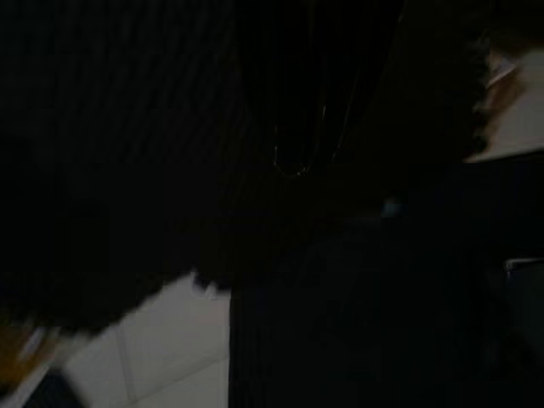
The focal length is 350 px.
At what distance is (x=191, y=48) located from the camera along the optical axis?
0.364 feet

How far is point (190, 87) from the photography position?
0.118 m

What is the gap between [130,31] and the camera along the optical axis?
0.105 meters

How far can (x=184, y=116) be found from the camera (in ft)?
0.408

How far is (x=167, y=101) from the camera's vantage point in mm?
121

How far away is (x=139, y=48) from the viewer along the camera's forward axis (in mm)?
108

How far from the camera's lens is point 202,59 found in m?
0.113
